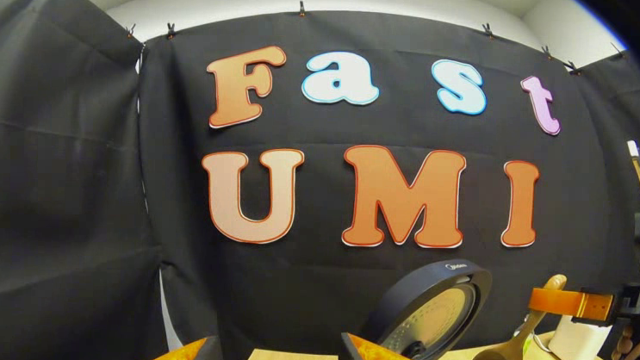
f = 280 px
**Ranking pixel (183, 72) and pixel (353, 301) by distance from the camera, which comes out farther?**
pixel (183, 72)

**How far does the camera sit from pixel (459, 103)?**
around 802 millimetres

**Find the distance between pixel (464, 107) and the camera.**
around 799 millimetres

